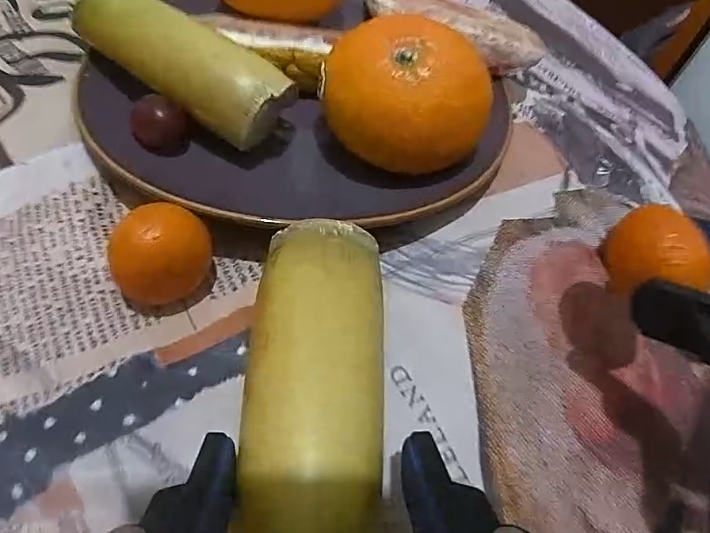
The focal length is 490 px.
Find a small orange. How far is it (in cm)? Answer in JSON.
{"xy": [160, 246], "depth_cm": 13.4}
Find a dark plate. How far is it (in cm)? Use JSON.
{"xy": [301, 174], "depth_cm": 17.4}
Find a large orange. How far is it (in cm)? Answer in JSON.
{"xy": [406, 95], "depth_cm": 14.4}
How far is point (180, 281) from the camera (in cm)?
14.0
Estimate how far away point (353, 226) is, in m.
0.15
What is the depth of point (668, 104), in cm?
29.3
